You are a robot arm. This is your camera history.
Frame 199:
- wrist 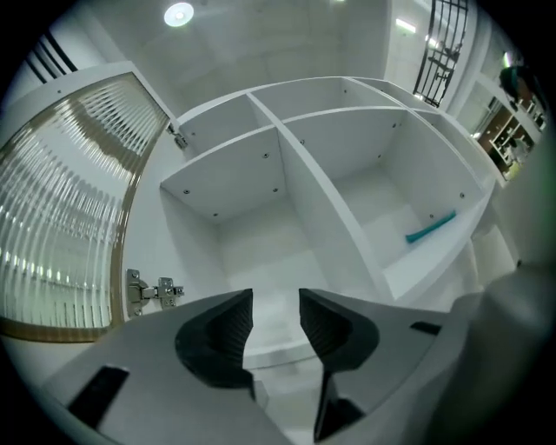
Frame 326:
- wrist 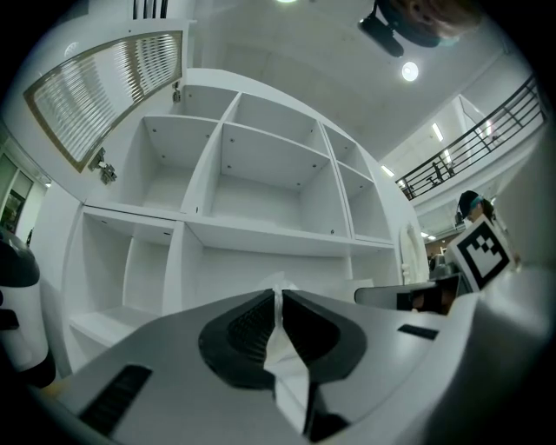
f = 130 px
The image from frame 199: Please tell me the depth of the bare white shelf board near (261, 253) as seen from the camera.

0.376 m

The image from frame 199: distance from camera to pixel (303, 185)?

0.221 m

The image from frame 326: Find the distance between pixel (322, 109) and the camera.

2.848 m

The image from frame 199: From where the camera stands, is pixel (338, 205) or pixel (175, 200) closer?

pixel (338, 205)

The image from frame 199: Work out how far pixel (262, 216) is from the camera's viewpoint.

0.419 m

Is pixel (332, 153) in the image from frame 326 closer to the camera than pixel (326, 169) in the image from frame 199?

no

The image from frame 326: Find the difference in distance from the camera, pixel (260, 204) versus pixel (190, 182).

0.319 m

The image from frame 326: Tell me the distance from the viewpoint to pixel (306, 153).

0.432 m

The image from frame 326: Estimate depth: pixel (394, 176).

3.689 m

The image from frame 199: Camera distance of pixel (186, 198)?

0.289 m

